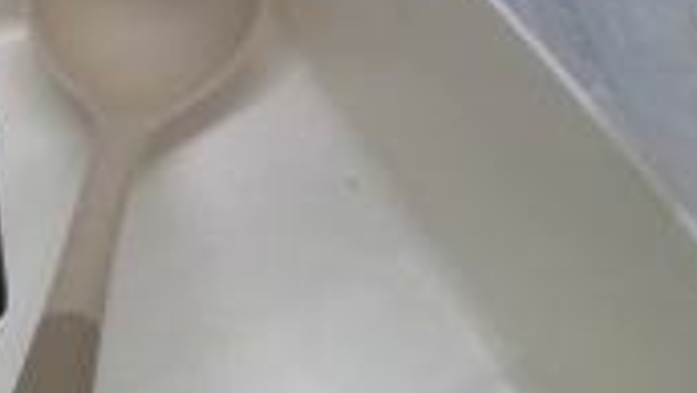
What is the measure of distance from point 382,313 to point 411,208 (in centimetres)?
3.8

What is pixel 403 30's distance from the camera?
0.270m

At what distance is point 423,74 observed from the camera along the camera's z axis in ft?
0.885

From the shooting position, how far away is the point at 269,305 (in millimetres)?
277

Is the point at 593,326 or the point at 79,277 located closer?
the point at 79,277

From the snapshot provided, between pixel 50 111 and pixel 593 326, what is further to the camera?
pixel 50 111

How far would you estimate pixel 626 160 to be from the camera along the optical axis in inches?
8.27

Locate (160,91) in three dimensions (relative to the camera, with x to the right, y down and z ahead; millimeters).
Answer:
(-67, -37, 306)

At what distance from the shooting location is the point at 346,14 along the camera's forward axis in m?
0.296

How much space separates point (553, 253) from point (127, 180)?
0.389 ft

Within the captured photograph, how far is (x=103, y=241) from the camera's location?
0.724ft

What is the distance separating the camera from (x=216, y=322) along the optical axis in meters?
0.272

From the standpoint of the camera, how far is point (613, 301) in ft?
0.748

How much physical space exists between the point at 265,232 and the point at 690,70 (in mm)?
187

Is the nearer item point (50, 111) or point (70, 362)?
point (70, 362)

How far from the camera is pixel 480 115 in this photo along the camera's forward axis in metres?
0.252

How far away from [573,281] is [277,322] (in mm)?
89

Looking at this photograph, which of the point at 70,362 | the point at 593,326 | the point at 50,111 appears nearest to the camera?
the point at 70,362

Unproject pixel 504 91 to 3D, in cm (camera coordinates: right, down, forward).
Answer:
(4.2, -2.9, 23.9)

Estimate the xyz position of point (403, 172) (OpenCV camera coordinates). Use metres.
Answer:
(0.018, -0.009, 0.298)

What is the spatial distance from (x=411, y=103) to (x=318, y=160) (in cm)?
4.5

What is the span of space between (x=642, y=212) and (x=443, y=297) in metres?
0.089

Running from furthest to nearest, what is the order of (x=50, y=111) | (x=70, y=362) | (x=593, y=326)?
(x=50, y=111) → (x=593, y=326) → (x=70, y=362)
